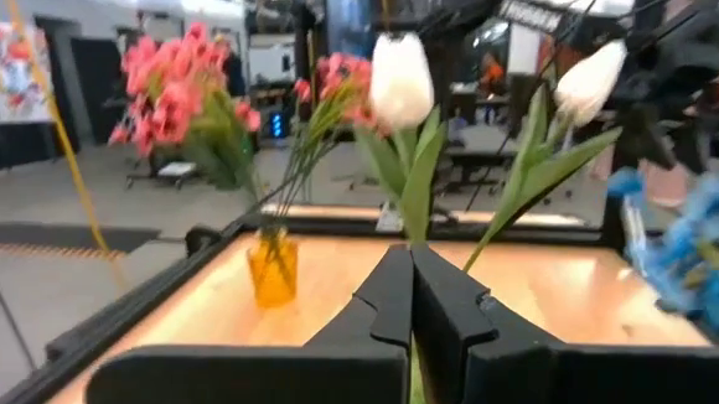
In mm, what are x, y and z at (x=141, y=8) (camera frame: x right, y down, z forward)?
(-2737, -2445, 5094)

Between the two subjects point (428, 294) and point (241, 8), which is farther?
point (241, 8)

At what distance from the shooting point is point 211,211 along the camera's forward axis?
3.78 metres

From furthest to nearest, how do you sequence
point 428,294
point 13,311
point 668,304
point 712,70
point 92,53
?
point 92,53
point 13,311
point 668,304
point 712,70
point 428,294

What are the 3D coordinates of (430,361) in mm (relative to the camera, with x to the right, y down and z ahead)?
(15, 33, 83)

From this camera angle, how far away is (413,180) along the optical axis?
24.7 centimetres

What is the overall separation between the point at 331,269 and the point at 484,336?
651mm

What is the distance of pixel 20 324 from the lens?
2.18 metres

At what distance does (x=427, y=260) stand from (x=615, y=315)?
22.93 inches

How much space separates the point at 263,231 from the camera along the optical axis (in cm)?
59.1

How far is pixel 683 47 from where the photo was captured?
1.465 ft

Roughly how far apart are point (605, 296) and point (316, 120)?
49.9cm

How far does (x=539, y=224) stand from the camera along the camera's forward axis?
2.739ft

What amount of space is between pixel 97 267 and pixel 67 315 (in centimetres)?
59.7

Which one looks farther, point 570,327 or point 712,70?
point 570,327

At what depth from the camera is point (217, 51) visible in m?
0.45

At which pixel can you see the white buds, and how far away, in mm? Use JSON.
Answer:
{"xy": [402, 78], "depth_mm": 213}

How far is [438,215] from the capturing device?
877 mm
